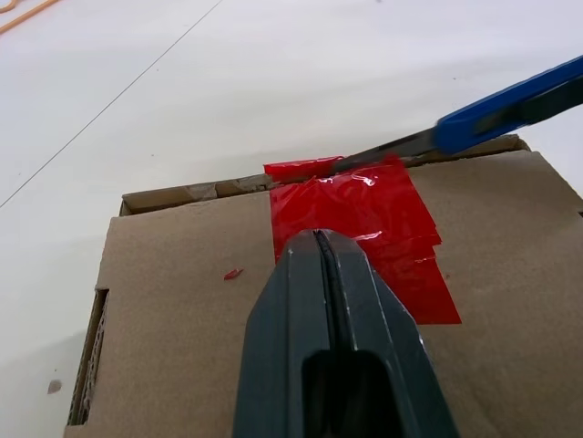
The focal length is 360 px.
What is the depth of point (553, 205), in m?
0.11
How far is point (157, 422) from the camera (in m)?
0.08
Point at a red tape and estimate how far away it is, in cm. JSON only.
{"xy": [371, 204], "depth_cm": 11.4}
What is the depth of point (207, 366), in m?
0.09
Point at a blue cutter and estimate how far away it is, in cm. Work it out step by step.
Position in the image: (529, 102)
Edge pixels: (456, 110), (471, 146)
Size in the image = √((471 − 456)² + (146 − 110)²) = 39 px
Real size ≈ 1.3 cm
Depth = focal length × real size ÷ size in the image = 360 × 1.3 ÷ 39 = 12.0 cm
